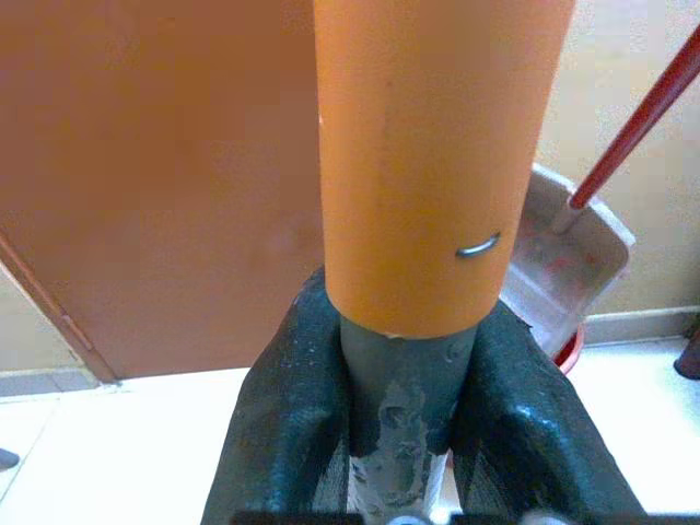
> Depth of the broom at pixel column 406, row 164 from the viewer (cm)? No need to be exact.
6 cm
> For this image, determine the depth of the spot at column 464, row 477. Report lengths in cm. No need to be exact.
7 cm
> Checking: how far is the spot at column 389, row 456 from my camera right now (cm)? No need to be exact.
8 cm
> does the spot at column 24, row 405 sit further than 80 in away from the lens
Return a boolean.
false
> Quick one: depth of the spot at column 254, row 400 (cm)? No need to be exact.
6 cm
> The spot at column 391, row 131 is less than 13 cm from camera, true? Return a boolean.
true
